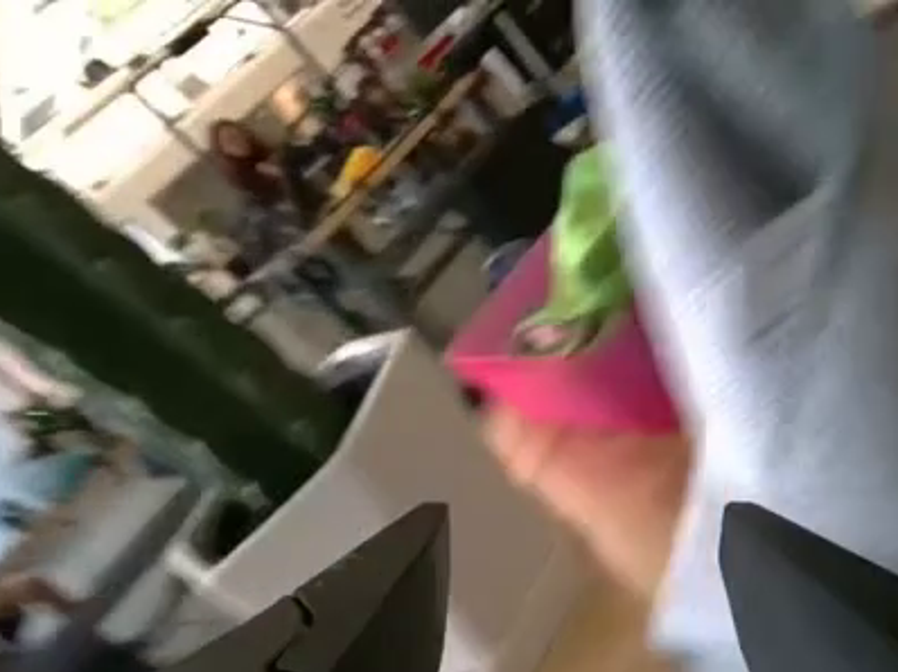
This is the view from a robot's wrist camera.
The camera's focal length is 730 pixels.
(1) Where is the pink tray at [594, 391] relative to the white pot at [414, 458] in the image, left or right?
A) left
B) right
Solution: B) right
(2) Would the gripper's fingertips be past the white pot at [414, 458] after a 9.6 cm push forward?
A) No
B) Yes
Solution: A) No
